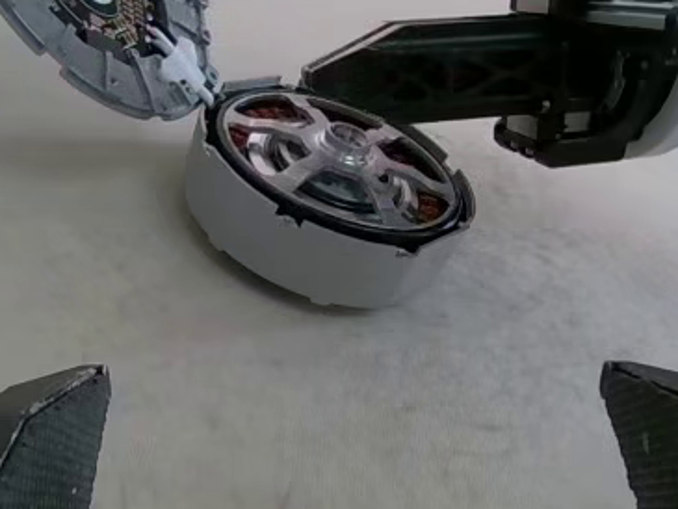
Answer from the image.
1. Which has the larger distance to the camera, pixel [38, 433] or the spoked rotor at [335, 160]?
spoked rotor at [335, 160]
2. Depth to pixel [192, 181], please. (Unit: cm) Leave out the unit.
21.4
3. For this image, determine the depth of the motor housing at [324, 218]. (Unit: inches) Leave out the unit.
7.8
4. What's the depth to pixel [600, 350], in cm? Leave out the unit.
25.5
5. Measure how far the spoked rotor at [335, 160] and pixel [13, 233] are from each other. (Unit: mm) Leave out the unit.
91
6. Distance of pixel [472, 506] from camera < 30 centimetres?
Yes.
